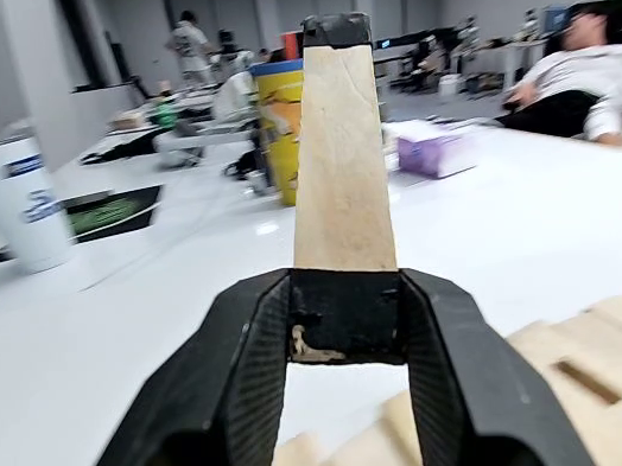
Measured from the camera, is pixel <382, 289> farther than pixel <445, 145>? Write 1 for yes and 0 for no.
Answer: 0
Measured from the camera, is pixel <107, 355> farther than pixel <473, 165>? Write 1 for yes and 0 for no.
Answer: 0
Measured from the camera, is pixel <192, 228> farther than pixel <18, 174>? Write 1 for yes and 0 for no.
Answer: 1
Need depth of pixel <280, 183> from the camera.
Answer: 59.9 cm, roughly.
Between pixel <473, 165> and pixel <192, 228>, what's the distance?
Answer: I get 49.8 cm.
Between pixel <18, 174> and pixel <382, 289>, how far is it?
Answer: Close to 54.8 cm.
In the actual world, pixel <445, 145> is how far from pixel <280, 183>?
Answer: Somewhere around 28.4 cm.
